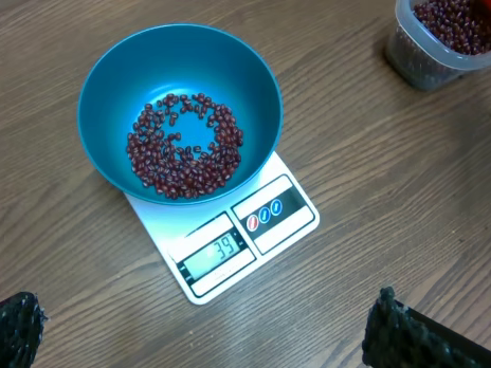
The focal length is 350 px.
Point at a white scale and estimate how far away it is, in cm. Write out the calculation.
Pixel: (218, 237)
Endpoints: (161, 253), (289, 171)
Apparent size = √((289 − 161)² + (253 − 171)²) = 152 px
Actual size ≈ 15.0 cm
Distance from the camera = focal length × actual size / apparent size = 350 × 15.0 / 152 = 34.5 cm
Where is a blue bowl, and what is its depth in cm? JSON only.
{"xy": [178, 58], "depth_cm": 33.0}
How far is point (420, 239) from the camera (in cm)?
35.1
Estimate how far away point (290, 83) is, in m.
0.409
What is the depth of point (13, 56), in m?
0.417
